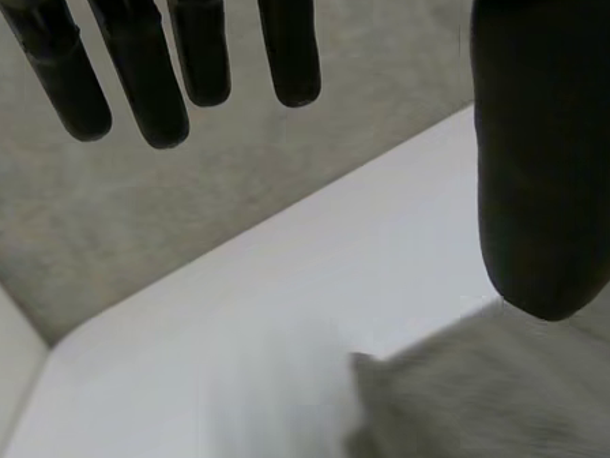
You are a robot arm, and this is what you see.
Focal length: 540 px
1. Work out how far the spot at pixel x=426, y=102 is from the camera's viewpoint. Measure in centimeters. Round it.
64 centimeters
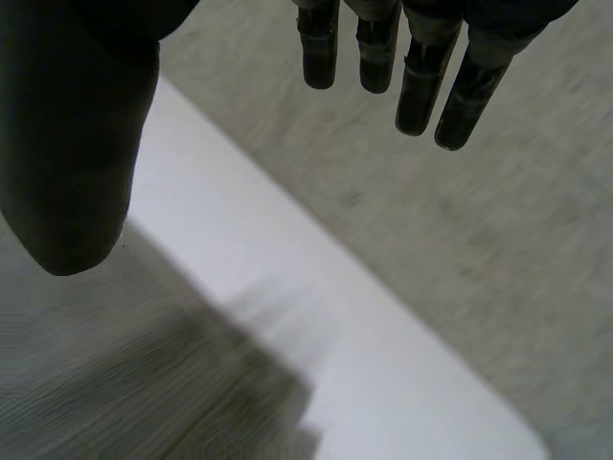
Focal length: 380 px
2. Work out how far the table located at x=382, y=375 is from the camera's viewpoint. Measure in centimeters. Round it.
44 centimeters
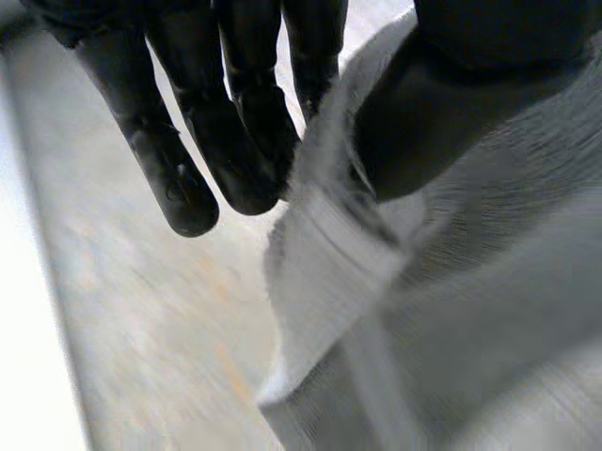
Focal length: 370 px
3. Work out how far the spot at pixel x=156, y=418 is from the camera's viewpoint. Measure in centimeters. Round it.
52 centimeters
